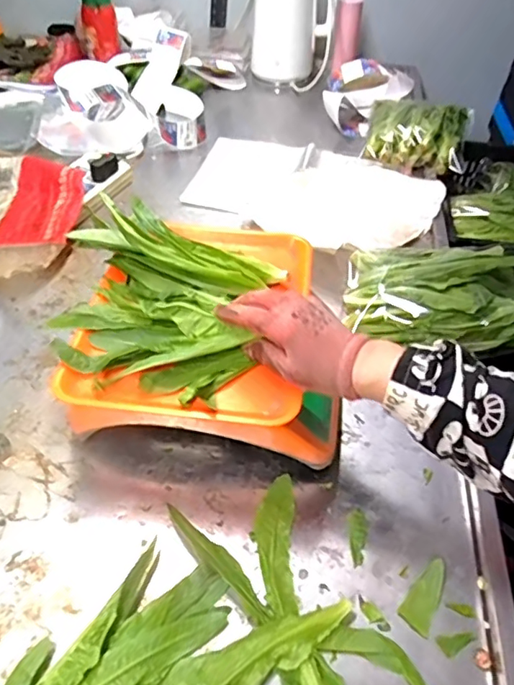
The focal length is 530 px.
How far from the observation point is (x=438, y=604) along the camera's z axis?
49.1 centimetres

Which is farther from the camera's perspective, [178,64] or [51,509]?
[178,64]

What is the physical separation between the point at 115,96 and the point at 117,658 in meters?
0.980

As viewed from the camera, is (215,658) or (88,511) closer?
(215,658)

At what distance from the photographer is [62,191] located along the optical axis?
2.754 ft

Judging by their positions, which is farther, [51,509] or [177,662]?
[51,509]

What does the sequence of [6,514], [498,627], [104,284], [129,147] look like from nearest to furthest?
[498,627]
[6,514]
[104,284]
[129,147]

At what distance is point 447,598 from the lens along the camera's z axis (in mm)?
494

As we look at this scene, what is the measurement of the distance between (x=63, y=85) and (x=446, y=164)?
0.761 meters

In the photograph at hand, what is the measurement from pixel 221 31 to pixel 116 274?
102.0 centimetres

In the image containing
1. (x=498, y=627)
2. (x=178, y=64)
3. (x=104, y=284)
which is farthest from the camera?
(x=178, y=64)

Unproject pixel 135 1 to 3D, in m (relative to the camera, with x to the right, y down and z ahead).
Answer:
(-0.301, -0.847, 1.323)

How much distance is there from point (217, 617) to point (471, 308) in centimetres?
44.8

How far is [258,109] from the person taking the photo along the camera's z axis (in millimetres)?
1254

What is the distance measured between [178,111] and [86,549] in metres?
0.920

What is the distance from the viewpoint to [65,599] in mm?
485

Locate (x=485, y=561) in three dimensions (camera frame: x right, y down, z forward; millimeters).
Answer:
(222, 212, 517)

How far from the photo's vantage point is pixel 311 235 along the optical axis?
885 millimetres

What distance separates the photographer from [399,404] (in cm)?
43.9

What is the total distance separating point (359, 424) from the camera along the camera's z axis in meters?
0.625

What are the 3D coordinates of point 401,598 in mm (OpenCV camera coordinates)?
(134, 237, 493)

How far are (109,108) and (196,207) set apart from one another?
12.81 inches

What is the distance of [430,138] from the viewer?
97.3cm
